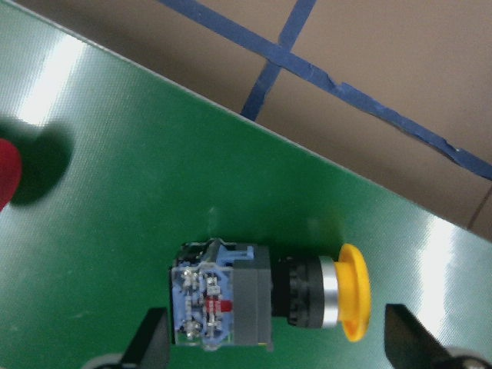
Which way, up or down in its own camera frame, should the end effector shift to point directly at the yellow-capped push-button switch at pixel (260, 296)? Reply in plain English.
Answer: Going by the hand-eye camera, the hand must shift toward the yellow-capped push-button switch at pixel (260, 296) up.
